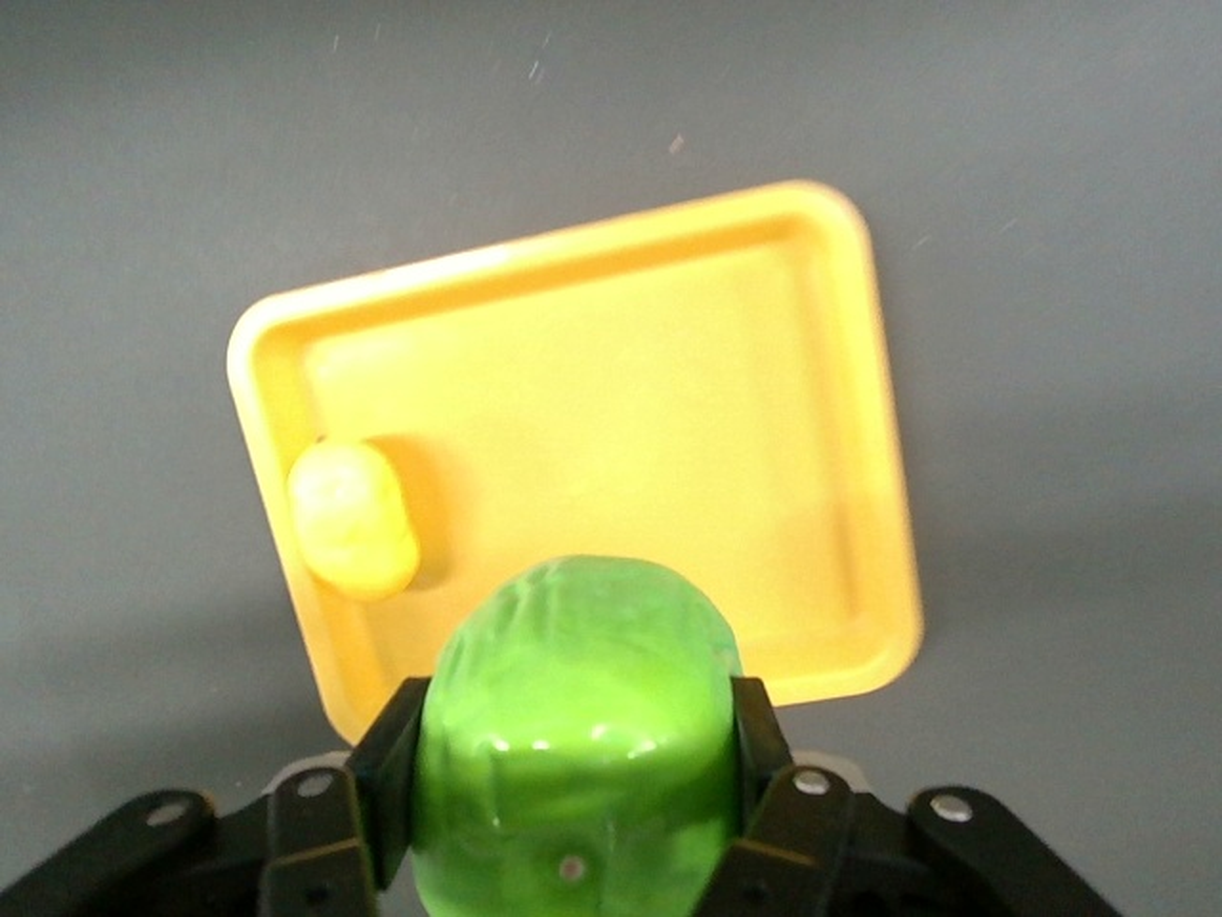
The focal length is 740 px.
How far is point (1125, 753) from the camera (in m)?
0.42
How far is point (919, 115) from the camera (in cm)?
36.4
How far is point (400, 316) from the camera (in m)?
0.40
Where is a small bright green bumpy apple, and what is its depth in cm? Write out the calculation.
Pixel: (575, 793)
Edge pixels: (421, 736), (734, 736)
Span in pixels = 734 - 421 = 313 px
Actual span: about 5.7 cm
Depth = focal length * actual span / span in pixels = 740 * 5.7 / 313 = 13.5 cm
